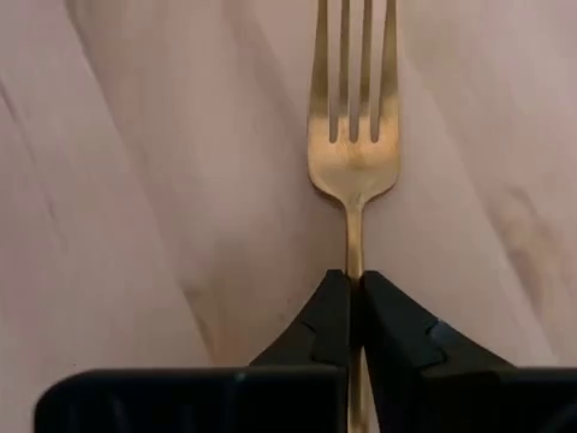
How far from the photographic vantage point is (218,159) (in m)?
0.113

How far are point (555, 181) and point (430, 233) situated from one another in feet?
0.140

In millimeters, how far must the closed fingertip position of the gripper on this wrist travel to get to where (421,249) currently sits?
20

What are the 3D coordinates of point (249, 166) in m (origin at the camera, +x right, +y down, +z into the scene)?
(-0.011, -0.014, 0.112)

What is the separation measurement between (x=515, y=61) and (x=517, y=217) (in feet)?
0.161

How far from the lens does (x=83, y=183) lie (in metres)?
0.112

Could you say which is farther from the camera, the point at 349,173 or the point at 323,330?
the point at 349,173

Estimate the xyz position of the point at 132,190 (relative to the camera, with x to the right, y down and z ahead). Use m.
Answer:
(-0.043, -0.007, 0.112)

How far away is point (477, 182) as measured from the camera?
4.35 inches

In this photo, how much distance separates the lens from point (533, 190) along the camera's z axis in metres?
0.110

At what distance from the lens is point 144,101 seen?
0.378ft

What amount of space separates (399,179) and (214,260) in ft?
0.187

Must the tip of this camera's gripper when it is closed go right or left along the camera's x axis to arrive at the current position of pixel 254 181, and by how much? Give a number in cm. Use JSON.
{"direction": "left", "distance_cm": 3.0}

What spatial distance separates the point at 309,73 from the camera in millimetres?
116

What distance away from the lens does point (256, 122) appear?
0.374ft

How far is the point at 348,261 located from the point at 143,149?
6.5 cm

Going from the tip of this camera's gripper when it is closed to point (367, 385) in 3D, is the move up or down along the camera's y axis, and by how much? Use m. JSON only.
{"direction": "down", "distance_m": 0.024}

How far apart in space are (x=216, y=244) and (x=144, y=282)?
0.021 meters

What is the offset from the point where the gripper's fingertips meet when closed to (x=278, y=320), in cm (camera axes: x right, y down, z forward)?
(-2.3, 0.9, -0.1)

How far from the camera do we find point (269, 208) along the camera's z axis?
0.362 feet

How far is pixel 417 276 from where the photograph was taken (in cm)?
10.7

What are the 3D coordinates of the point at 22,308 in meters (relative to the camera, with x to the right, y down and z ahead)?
(-0.069, 0.024, 0.108)

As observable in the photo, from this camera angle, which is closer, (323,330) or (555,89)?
(323,330)

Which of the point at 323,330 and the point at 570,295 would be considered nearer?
the point at 323,330

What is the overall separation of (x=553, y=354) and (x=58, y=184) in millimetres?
146
